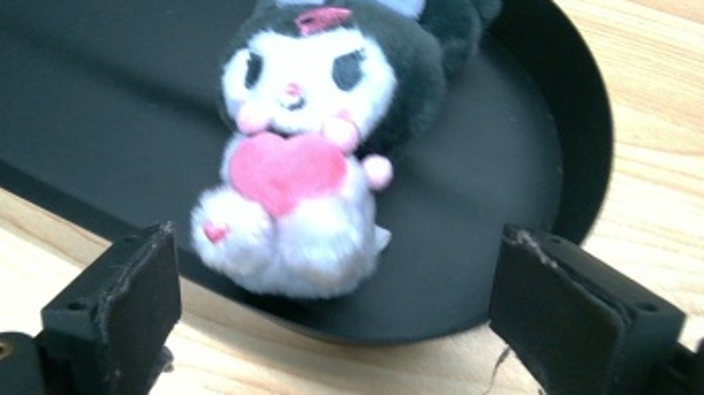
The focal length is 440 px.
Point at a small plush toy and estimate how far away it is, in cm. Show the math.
Location: (343, 59)
Edges: (223, 71), (394, 151)
Apparent span = sqrt((394 - 223)**2 + (151 - 71)**2) = 189 px
Physical span ~ 6.0 cm
Depth = focal length * physical span / apparent span = 440 * 6.0 / 189 = 14.0 cm
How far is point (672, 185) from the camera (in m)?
0.166
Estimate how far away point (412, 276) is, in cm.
15.9
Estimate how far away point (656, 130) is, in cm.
17.2
